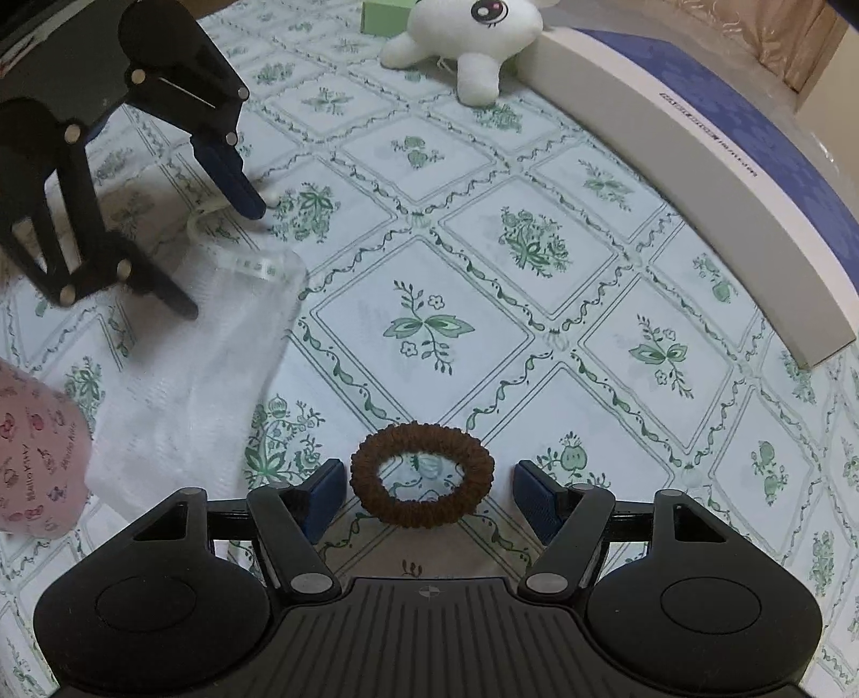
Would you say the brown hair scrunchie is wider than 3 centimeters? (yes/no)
yes
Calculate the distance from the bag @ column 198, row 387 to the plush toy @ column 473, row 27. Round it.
30 centimeters
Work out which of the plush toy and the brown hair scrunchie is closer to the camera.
the brown hair scrunchie
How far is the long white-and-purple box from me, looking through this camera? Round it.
20 centimeters
